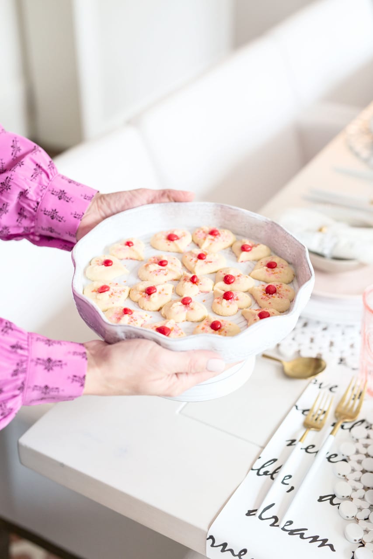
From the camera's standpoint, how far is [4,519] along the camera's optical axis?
4.25 ft

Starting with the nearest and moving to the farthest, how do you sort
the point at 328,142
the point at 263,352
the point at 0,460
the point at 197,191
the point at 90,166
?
1. the point at 263,352
2. the point at 0,460
3. the point at 90,166
4. the point at 197,191
5. the point at 328,142

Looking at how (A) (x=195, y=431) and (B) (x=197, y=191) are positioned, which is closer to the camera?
(A) (x=195, y=431)

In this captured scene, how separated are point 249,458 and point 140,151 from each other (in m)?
1.03

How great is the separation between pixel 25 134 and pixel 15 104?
0.21 m

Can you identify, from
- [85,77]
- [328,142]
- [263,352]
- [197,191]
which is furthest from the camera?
[85,77]

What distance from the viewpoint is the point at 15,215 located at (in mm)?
1035

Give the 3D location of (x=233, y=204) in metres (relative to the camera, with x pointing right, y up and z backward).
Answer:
(0.16, 0.25, -1.97)

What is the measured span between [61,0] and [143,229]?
2660mm

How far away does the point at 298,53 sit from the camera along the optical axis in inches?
95.7

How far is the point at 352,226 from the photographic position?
124 cm

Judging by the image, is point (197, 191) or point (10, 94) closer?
point (197, 191)

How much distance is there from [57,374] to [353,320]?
550 mm

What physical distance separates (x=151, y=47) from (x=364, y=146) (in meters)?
2.59

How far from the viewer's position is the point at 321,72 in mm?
2566

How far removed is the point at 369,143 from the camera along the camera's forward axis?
172 centimetres

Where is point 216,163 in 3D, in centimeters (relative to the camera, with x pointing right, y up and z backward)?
(10, 38, -193)

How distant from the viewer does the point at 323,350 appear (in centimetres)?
101

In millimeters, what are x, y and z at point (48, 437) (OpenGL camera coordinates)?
(-207, -237, -876)

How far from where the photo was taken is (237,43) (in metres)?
4.80

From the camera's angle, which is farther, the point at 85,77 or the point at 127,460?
the point at 85,77

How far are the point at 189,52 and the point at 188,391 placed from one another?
394 centimetres

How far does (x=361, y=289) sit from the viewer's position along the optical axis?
1077 mm
